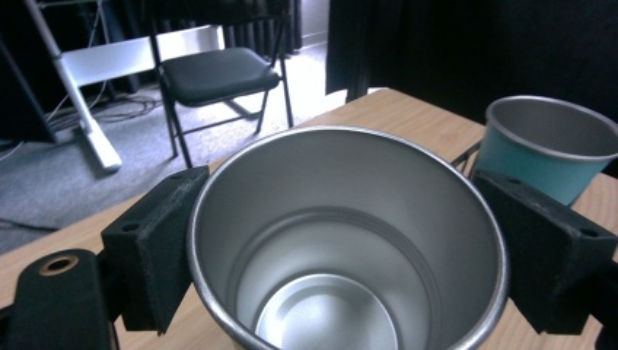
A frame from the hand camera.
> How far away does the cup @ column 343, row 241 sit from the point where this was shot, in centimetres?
11.7
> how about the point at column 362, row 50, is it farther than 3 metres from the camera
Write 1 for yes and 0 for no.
0
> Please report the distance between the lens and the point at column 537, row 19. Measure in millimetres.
1021
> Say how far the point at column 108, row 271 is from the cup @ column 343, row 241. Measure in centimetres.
7.6
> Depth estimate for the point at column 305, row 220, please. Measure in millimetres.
113
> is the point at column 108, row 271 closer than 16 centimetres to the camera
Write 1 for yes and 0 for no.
1
